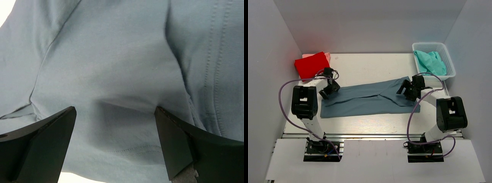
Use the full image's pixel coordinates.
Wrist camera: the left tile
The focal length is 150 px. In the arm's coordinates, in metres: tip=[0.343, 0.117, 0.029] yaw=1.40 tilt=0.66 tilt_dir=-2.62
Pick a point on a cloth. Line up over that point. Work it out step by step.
Cloth: at (114, 84)
Going straight down, the gripper lands at: (122, 104)
Error right in the image ≈ -0.006 m
Error up in the image ≈ 0.024 m
Image right, in the arm's axes = (cos(yaw), sin(yaw)) = (cos(1.40), sin(1.40)) = (0.170, 0.985)
Image up, in the arm's axes = (-sin(yaw), cos(yaw)) = (-0.985, 0.170)
Move = error right × image right + error up × image up = -0.006 × (0.170, 0.985) + 0.024 × (-0.985, 0.170) = (-0.025, -0.002) m
Target = tip + move = (0.343, 0.117) + (-0.025, -0.002) = (0.318, 0.115) m
Length of the move = √((-0.025)² + (-0.002)²) = 0.025 m
Lined up before the move (within 0.02 m)? 0.025 ≥ 0.02, so no
